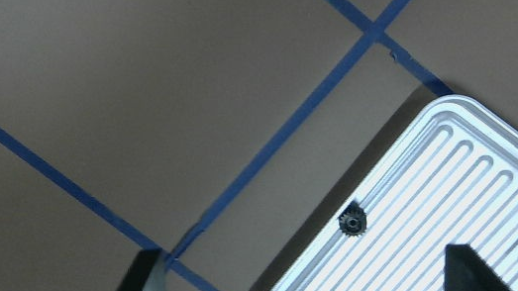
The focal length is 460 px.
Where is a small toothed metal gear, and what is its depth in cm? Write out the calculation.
Pixel: (352, 221)
Opposite edges: (343, 232), (364, 211)
Span in pixels = √((364 − 343)² + (232 − 211)²) = 30 px
Real span ≈ 2.3 cm
Depth = focal length × real span ÷ span in pixels = 460 × 2.3 ÷ 30 = 35.3 cm
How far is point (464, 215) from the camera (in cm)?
35.4
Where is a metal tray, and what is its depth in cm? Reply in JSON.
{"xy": [462, 180], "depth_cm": 34.9}
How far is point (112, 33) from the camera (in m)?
0.335
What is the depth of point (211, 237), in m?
0.364
